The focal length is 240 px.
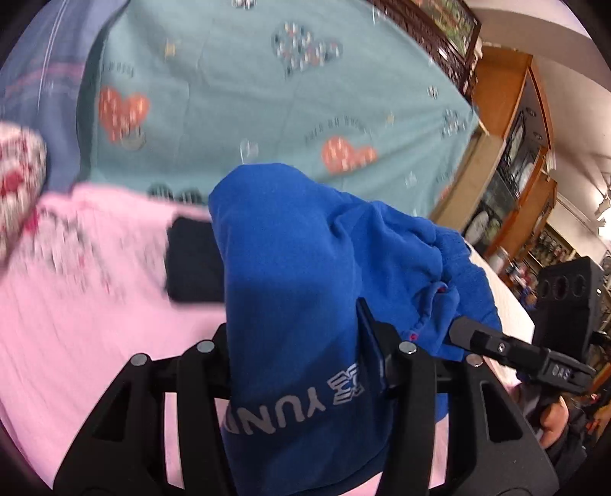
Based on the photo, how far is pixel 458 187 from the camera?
0.898 meters

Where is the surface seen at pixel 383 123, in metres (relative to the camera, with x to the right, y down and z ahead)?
(0.222, -0.339, 0.582)

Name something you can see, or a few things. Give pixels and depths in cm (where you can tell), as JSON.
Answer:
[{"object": "pink floral bedspread", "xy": [76, 305]}, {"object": "teal heart-print sheet", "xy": [248, 95], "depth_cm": 43.2}]

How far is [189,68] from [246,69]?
125 mm

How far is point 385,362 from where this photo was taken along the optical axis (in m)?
0.070

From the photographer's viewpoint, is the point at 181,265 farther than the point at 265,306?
Yes

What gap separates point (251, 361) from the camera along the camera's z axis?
0.071 m

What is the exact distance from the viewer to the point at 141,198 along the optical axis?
1.441ft

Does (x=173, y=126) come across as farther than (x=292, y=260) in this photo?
Yes

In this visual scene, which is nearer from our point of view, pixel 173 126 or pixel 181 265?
pixel 181 265

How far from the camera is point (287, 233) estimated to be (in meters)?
0.091

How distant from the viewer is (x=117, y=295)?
0.942 ft

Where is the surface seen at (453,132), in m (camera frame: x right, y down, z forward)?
(0.547, -0.408, 0.673)

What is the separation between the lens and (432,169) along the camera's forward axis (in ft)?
2.460

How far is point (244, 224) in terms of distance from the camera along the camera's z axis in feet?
0.296

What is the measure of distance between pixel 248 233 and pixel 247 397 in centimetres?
6.1

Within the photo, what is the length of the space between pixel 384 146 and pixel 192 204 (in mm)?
545

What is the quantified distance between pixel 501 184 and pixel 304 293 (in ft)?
7.212
